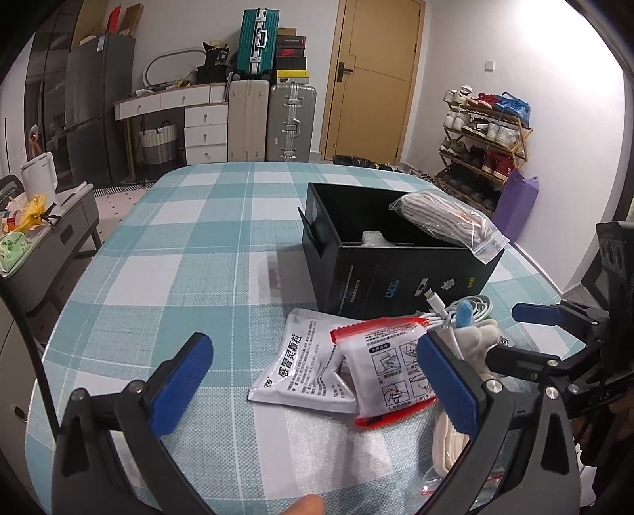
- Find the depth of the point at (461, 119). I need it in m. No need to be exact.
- 1.2 m
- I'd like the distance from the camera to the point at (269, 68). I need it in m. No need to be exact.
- 1.3 m
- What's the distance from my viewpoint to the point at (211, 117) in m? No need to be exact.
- 1.4 m
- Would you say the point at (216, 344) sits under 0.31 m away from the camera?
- Yes
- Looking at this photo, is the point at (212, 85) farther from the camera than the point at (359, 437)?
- Yes
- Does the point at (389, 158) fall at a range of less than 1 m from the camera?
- No
